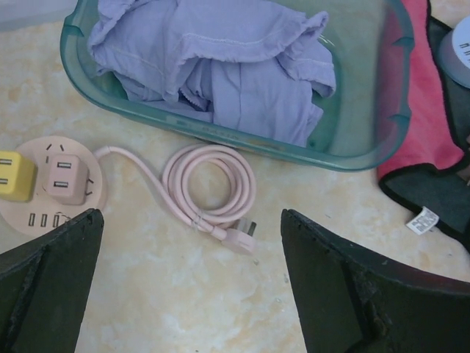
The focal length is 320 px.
As seen from the camera, a string stretched from the yellow plug near 11,174 to the gripper would run in which direction, left or right?
right
Would a small pan to the right move the yellow plug near 11,174 closer to the edge of the picture?
yes
